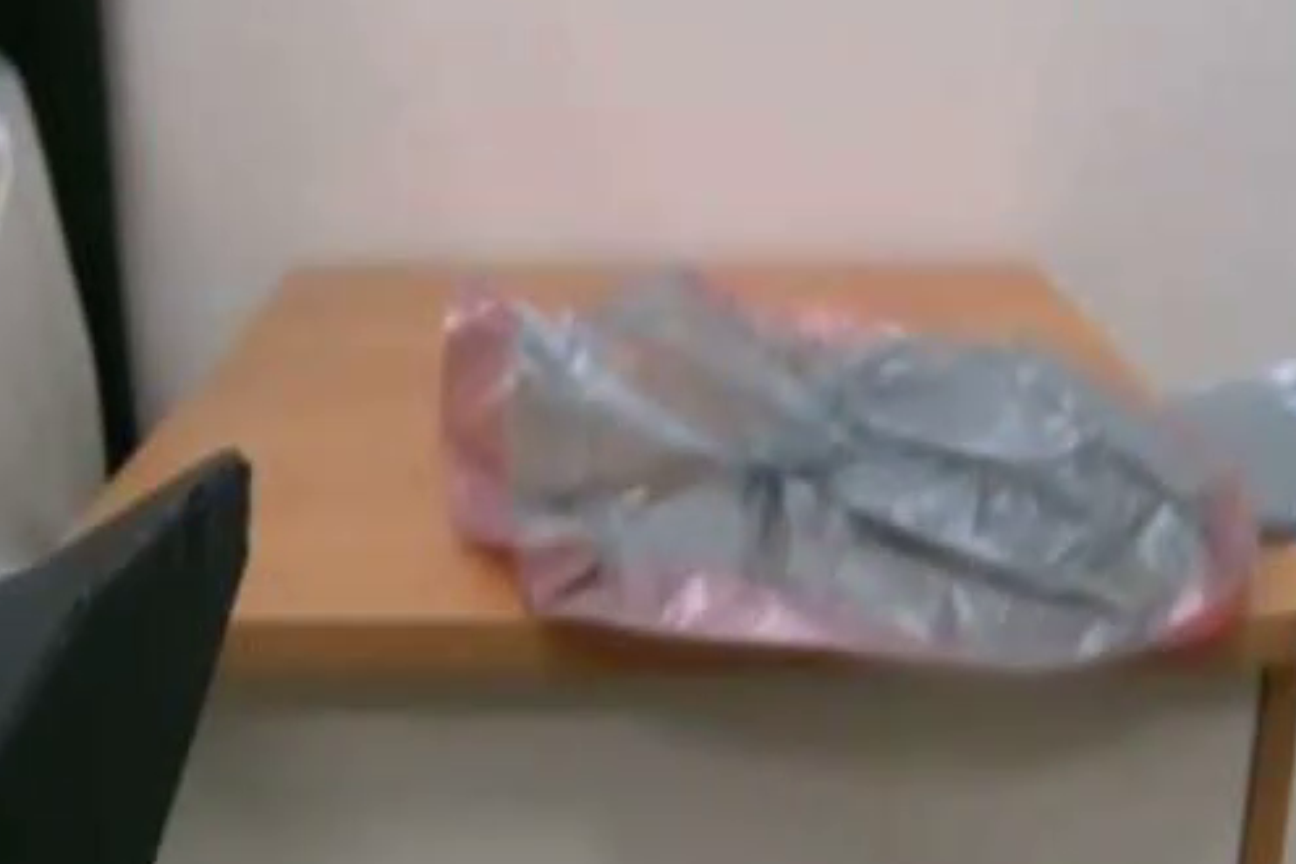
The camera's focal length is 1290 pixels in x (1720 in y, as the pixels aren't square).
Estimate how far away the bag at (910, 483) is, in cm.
39.1
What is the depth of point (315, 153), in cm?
68.2
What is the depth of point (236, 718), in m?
0.389
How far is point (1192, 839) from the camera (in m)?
0.401
